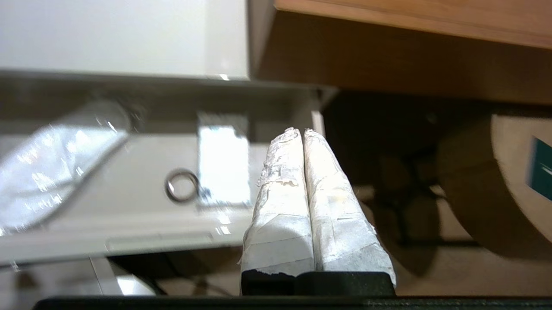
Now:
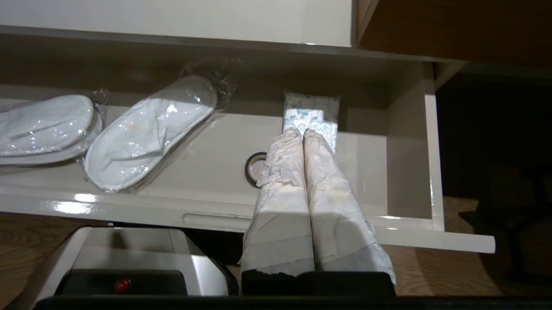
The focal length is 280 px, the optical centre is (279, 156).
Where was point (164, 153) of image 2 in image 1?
[76, 181]
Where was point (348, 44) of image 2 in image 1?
[246, 76]
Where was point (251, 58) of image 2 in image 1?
[161, 83]
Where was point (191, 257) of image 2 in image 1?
[118, 283]
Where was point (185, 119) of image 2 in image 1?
[97, 144]
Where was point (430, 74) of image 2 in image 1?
[315, 95]
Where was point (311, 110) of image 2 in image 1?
[222, 126]
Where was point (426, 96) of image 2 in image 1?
[312, 112]
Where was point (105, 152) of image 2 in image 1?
[4, 188]
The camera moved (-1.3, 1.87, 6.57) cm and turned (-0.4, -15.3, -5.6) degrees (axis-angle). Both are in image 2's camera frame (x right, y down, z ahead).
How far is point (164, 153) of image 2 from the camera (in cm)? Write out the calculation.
Same point in image 1: (76, 181)
Lens distortion: small
With the camera's turn undone = (76, 181) rotated by (0.4, 15.3, 5.6) degrees = (172, 162)
Parallax in y = 162 - 153 = 9 px, too small to triangulate
Depth: about 49.5 cm
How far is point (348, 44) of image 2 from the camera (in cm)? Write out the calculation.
Same point in image 1: (246, 76)
Lens distortion: small
With the camera's turn undone = (246, 76) rotated by (0.4, 15.3, 5.6) degrees = (329, 74)
Parallax in y = 74 - 44 = 30 px
Pixels from centre = 74 - 156 = -82 px
Depth = (focal length * move down - pixels from centre * move ahead) / parallax = (280 * 1.87 - (-82) * 6.57) / 30 = (523.6 - (-538.74)) / 30 = 1062.34 / 30 = 35.4 cm
